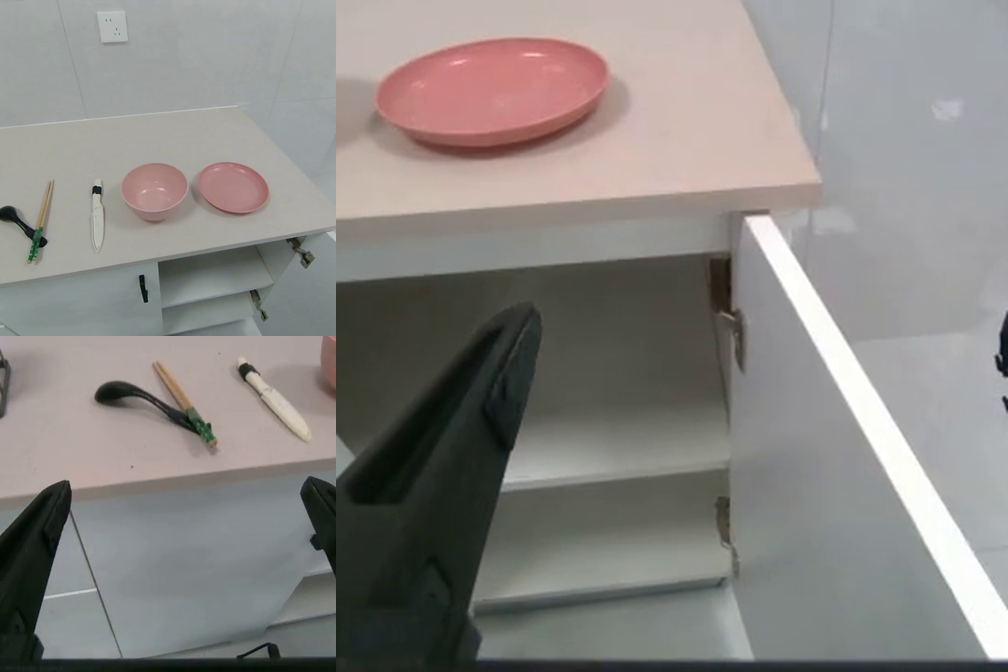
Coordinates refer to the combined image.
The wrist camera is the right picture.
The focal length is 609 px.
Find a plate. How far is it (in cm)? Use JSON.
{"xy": [491, 88], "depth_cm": 47.2}
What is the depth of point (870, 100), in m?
0.966
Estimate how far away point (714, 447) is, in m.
0.669
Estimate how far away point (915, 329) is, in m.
1.403
